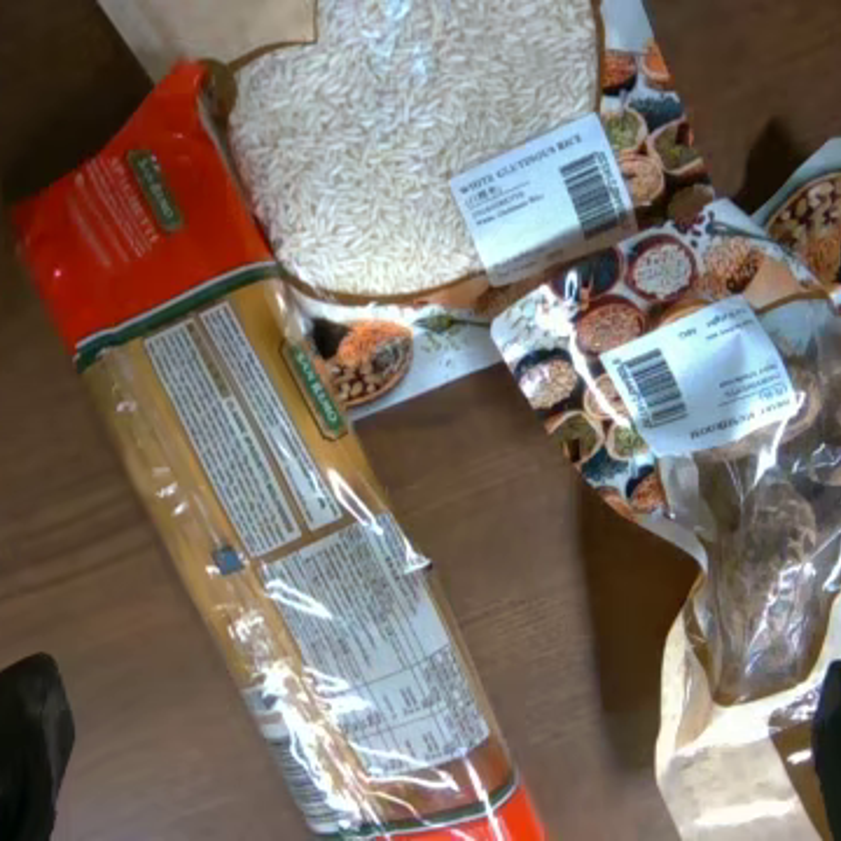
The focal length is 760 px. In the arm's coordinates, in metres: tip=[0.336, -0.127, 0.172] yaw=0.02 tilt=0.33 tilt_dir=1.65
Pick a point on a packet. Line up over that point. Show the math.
Packet: pixel (302, 571)
Going straight down, the gripper lands at: (456, 463)
Error right in the image ≈ -0.048 m
Error up in the image ≈ -0.027 m
Image right, in the arm's axes = (cos(yaw), sin(yaw)) = (cos(0.02), sin(0.02)) = (1.000, 0.020)
Image up, in the arm's axes = (-sin(yaw), cos(yaw)) = (-0.020, 1.000)
Move = error right × image right + error up × image up = -0.048 × (1.000, 0.020) + (-0.027) × (-0.020, 1.000) = (-0.047, -0.028) m
New position = tip + move = (0.336, -0.127) + (-0.047, -0.028) = (0.289, -0.155) m
Distance to move = √((-0.047)² + (-0.028)²) = 0.055 m
Lined up to begin with (within 0.02 m)? 0.055 ≥ 0.02, so no
